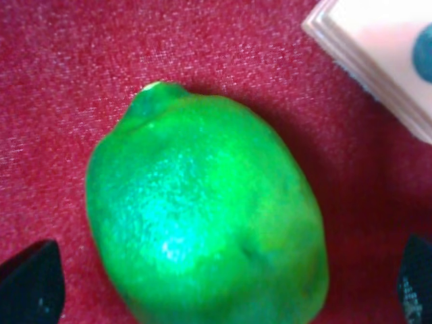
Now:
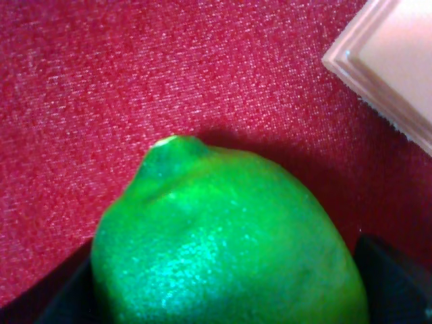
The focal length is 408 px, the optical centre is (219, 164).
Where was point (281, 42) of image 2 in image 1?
[266, 8]
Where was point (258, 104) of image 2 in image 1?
[245, 63]
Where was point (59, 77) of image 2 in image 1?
[66, 31]
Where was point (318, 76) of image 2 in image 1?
[298, 40]
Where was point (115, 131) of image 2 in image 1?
[114, 82]
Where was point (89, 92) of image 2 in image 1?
[92, 45]
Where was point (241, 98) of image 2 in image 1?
[229, 57]
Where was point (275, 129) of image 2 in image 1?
[259, 87]
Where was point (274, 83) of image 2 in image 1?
[259, 44]
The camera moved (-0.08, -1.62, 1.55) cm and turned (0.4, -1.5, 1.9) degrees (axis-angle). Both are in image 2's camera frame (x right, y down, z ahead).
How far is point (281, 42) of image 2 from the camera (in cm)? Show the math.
In image 1: (266, 8)
Lens distortion: small
Without the rotation = (266, 8) rotated by (-0.4, 1.5, -1.9) degrees = (272, 9)
Parallax in y = 9 - 42 = -33 px
Pixels from centre = 9 - 164 = -155 px
Depth = (focal length * move down - pixels from centre * move ahead) / parallax = (408 * (-1.62) - (-155) * 1.55) / (-33) = (-660.96 - (-240.25)) / (-33) = -420.71 / (-33) = 12.7 cm
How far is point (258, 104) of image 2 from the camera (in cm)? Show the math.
In image 1: (245, 63)
Lens distortion: small
Without the rotation = (245, 63) rotated by (-0.4, 1.5, -1.9) degrees = (252, 65)
Parallax in y = 65 - 104 = -39 px
Pixels from centre = 65 - 164 = -99 px
Depth = (focal length * move down - pixels from centre * move ahead) / parallax = (408 * (-1.62) - (-99) * 1.55) / (-39) = (-660.96 - (-153.45)) / (-39) = -507.51 / (-39) = 13.0 cm
